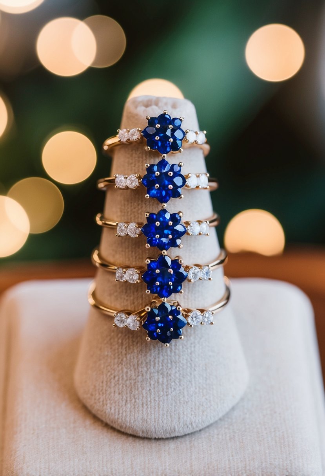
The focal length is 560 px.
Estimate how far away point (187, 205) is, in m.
0.09
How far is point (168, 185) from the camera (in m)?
0.08
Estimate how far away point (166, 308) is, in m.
0.09
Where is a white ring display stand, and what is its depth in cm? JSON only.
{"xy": [126, 354], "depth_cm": 9.0}
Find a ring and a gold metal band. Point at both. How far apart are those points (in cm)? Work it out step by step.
Ring: at (161, 316), depth ≈ 8.6 cm
Gold metal band: at (143, 311), depth ≈ 8.8 cm
Offset across the image ≈ 0.3 cm
Depth offset = 8.8 − 8.6 = 0.2 cm
Straight-line distance = √(offset across the image² + depth offset²) = √(0.3² + 0.2²) = 0.4 cm
